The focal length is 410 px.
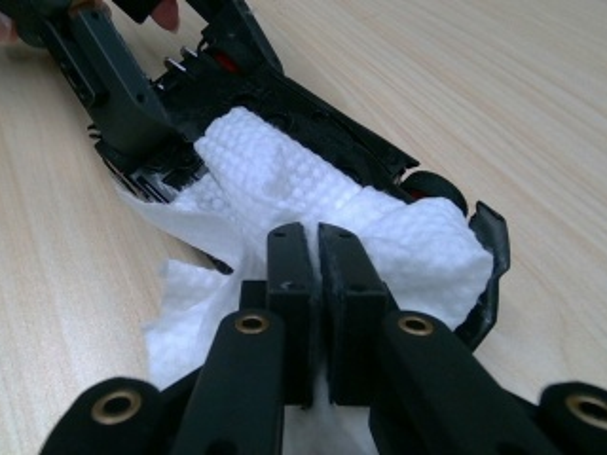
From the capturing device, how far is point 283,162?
4.20 inches

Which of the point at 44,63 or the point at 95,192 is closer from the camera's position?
the point at 95,192

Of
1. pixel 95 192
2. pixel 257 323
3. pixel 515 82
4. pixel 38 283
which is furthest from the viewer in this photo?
pixel 515 82

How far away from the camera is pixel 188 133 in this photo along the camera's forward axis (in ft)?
0.45

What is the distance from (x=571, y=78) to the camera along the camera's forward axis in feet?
0.79

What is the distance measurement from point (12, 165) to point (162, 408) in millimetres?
161

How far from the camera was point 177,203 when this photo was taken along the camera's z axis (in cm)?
12.2

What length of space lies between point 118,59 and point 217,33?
0.219 feet

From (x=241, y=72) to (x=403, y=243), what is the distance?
0.10 meters

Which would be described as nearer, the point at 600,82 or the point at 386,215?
the point at 386,215

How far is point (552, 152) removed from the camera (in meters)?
0.20

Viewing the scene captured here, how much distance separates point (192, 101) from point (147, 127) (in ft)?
0.11

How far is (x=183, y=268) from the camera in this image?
11.4cm

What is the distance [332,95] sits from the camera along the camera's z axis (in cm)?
21.4

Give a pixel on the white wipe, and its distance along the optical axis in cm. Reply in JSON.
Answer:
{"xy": [312, 215], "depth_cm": 10.4}

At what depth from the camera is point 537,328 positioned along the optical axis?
0.470 ft

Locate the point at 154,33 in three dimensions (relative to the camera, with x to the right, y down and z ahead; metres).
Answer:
(-0.089, -0.116, 0.238)

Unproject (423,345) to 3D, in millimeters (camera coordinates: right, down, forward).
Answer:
(18, 18, 65)
